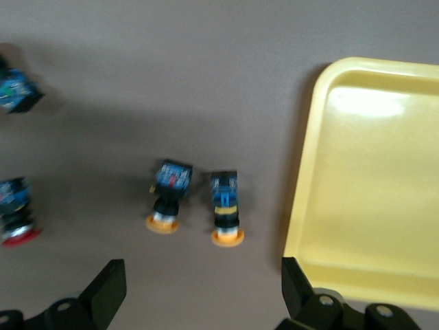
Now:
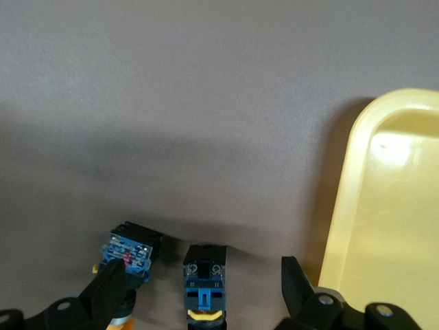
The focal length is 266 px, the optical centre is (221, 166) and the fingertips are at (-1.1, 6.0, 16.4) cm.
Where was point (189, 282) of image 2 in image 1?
[215, 191]
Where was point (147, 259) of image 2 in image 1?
[186, 179]
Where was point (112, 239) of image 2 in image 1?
[162, 168]
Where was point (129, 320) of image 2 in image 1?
[175, 221]
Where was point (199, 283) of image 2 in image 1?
[221, 191]
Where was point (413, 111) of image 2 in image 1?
[355, 72]
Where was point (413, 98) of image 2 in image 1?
[354, 63]
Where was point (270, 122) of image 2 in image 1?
[263, 84]
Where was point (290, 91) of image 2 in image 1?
[276, 61]
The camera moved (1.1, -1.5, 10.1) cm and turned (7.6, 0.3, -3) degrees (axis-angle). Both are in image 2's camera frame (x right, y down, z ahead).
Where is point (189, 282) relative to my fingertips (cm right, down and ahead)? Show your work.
In image 1: (215, 191)
Lens distortion: small
Without the rotation = (215, 191) rotated by (-7.6, -0.3, 3) degrees = (211, 227)
Shift in y = 227 − 282 = -55 px
Pixels from centre = 227 − 166 = 61 px
Depth = (focal length × move down − pixels from centre × move ahead) / shift = (266 × (-1.5) − 61 × 10.1) / (-55) = (-399 − 616.1) / (-55) = -1015.1 / (-55) = 18.5 cm
Right of the camera = (x − centre x) × depth / focal length = (189 − 221) × 18.5 / 266 = -2.2 cm
Down from the camera = (y − centre y) × depth / focal length = (282 − 166) × 18.5 / 266 = 8.1 cm
Offset = (right, down, depth) − fingertips = (-2.2, 8.1, 18.5) − (-1.1, 6.0, 16.4) = (-1.1, 2.1, 2.1) cm
Between the fingers? no
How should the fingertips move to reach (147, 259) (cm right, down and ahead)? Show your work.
In image 1: (186, 179)
Lens distortion: small
Without the rotation = (186, 179) rotated by (-7.6, -0.3, 3) degrees = (182, 213)
Shift in y = 213 − 259 = -46 px
Pixels from centre = 213 − 166 = 47 px
Depth = (focal length × move down − pixels from centre × move ahead) / shift = (266 × (-1.5) − 47 × 10.1) / (-46) = (-399 − 474.7) / (-46) = -873.7 / (-46) = 19.0 cm
Right of the camera = (x − centre x) × depth / focal length = (147 − 221) × 19.0 / 266 = -5.3 cm
Down from the camera = (y − centre y) × depth / focal length = (259 − 166) × 19.0 / 266 = 6.6 cm
Offset = (right, down, depth) − fingertips = (-5.3, 6.6, 19.0) − (-1.1, 6.0, 16.4) = (-4.2, 0.6, 2.6) cm
Between the fingers? no
